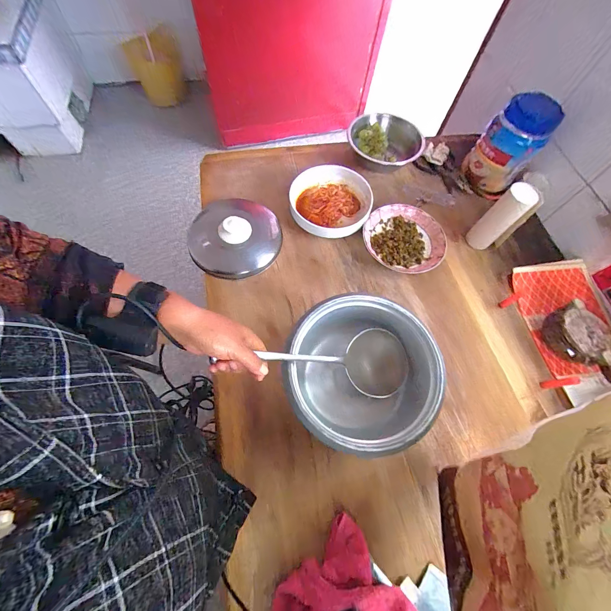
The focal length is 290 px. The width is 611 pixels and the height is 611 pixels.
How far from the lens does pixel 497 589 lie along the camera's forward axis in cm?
31.9

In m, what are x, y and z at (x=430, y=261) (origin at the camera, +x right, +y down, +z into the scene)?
(0.289, -0.101, 0.665)

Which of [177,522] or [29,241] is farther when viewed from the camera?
[29,241]

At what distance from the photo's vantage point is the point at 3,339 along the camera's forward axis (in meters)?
0.21

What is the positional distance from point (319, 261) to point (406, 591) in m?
0.60

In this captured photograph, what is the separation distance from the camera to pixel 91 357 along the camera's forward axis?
274 mm

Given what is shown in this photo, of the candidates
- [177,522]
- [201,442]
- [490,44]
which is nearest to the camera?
[177,522]

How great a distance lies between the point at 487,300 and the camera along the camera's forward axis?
2.161 feet

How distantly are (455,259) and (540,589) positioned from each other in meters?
0.56

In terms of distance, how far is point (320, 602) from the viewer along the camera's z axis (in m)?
0.41

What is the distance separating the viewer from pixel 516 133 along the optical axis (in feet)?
2.25

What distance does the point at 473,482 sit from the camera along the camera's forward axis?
0.42 m

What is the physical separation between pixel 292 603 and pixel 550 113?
3.467 feet

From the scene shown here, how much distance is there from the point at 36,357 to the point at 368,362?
47.5 cm

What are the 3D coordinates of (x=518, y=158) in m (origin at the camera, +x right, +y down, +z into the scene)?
(0.524, -0.362, 0.711)

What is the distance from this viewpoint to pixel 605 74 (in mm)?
648

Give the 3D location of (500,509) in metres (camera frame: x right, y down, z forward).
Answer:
(0.254, 0.265, 0.375)

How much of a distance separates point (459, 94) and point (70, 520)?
1342 mm

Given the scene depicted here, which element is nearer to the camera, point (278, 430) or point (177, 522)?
point (177, 522)

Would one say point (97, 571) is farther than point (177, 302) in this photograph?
No

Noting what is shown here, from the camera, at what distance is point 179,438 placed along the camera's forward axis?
0.35 metres

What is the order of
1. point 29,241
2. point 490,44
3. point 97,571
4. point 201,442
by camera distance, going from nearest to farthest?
point 97,571 → point 29,241 → point 201,442 → point 490,44

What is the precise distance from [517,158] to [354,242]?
46.3cm
